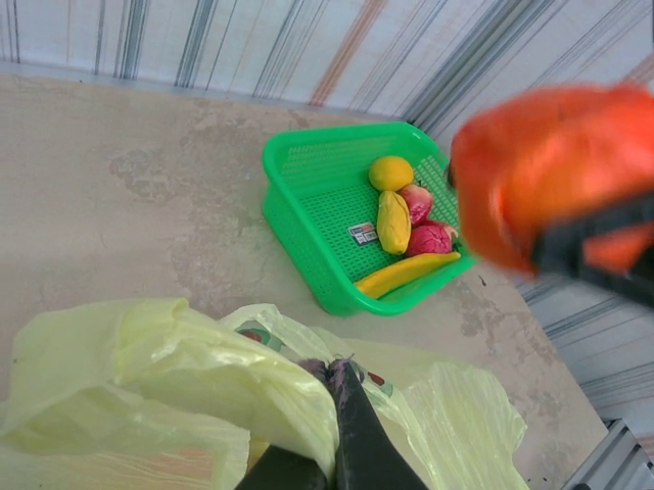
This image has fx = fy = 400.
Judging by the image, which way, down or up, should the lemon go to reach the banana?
down

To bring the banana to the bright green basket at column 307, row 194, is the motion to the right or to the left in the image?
left

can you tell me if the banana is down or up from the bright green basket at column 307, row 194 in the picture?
down

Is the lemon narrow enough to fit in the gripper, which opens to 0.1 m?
yes

